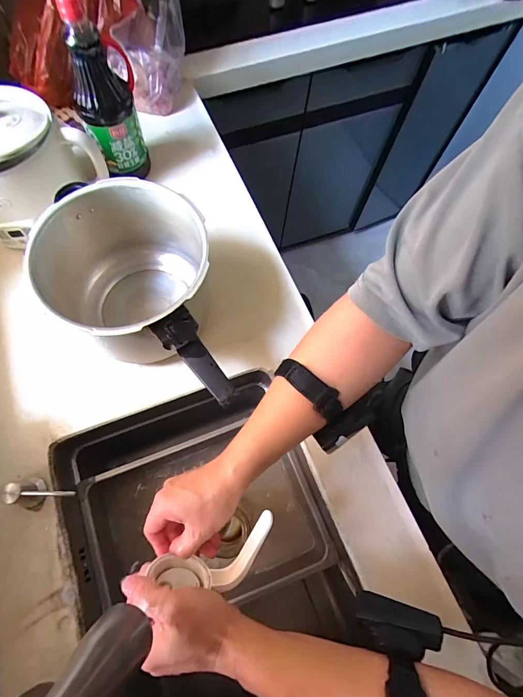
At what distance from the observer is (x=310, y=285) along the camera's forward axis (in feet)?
5.078

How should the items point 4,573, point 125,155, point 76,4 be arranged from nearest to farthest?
1. point 4,573
2. point 76,4
3. point 125,155

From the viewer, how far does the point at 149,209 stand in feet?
1.651

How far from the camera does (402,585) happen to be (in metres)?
0.426

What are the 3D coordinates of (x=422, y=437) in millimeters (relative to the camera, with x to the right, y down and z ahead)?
(165, 95, 355)

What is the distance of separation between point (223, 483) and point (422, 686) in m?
0.215

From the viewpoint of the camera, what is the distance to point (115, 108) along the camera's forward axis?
1.799ft

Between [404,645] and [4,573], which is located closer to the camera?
[404,645]

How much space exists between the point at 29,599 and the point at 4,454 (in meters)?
0.200

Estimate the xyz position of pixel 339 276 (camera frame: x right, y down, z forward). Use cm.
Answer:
(33.9, -31.9, 156.3)

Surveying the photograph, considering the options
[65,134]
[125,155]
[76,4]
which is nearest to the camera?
[76,4]

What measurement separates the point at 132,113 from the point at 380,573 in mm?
809

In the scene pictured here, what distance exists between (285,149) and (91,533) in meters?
1.193

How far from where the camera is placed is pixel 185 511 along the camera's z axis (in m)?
0.319

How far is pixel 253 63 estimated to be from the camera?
824 mm

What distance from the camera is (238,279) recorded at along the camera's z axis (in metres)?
0.572

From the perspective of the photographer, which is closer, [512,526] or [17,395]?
[512,526]

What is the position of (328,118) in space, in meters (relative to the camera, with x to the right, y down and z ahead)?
(0.192, -0.689, 1.069)

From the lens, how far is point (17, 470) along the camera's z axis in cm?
44.2

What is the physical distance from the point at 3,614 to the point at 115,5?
998 millimetres

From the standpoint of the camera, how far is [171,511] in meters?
0.323

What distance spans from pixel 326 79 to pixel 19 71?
28.39 inches
